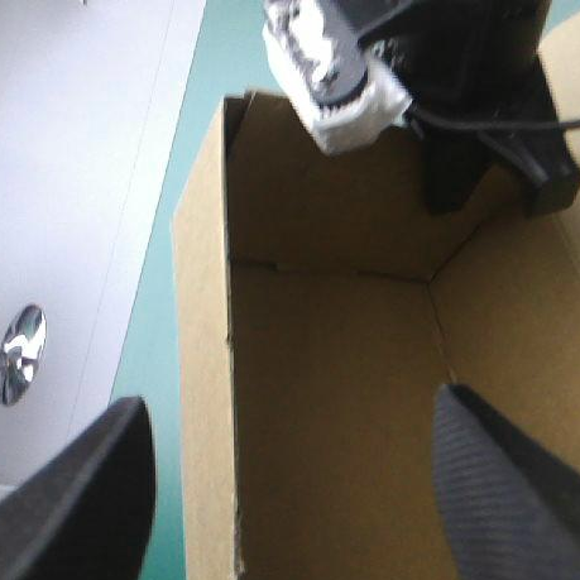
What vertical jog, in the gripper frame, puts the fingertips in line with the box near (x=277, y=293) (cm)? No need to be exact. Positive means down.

7

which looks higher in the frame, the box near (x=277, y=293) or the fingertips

the box near (x=277, y=293)

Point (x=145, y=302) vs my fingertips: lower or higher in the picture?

higher

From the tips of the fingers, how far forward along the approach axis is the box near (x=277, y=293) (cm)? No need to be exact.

24

